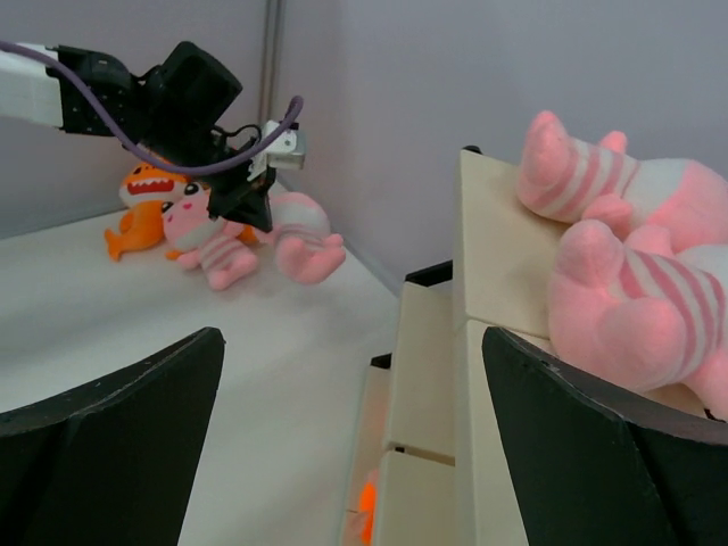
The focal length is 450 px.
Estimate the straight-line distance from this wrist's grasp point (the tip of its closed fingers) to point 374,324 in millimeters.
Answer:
692

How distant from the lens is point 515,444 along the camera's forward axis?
0.393ft

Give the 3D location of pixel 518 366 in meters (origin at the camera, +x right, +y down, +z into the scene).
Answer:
(0.041, 0.024, 0.119)

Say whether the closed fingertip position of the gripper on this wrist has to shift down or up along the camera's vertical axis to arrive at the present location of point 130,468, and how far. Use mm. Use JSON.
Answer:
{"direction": "down", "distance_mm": 18}

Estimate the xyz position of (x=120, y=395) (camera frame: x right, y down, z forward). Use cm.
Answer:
(-4.9, 2.4, 8.8)

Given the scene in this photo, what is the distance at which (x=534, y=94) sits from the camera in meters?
0.586

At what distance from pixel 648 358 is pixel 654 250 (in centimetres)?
10.2

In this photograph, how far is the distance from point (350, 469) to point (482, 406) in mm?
431

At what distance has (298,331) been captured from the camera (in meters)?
0.786

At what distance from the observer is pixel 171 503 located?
10.8 centimetres

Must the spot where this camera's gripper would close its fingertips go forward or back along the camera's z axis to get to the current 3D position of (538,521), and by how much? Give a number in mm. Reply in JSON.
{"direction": "back", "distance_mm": 44}

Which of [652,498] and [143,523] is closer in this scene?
[652,498]

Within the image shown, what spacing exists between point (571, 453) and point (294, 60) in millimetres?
986

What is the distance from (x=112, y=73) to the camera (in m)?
0.416

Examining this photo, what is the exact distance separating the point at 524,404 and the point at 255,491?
0.567 meters

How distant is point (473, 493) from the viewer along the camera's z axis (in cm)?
20.6

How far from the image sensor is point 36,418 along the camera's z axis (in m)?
0.076

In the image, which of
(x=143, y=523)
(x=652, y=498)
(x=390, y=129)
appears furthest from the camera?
(x=390, y=129)

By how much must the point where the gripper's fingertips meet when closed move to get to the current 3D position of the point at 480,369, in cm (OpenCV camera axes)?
(7.1, 3.3, 10.9)

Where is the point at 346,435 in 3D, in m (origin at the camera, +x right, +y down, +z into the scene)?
(-0.026, 0.239, 0.671)

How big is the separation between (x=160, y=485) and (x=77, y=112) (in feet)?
1.382

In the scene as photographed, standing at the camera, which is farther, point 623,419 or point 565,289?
point 565,289

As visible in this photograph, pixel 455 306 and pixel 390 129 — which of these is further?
pixel 390 129

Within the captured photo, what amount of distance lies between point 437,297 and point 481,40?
36.1 cm

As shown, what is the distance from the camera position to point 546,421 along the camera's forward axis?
0.331 ft

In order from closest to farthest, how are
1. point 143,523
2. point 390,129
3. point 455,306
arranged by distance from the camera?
point 143,523
point 455,306
point 390,129

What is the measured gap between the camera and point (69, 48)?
415 millimetres
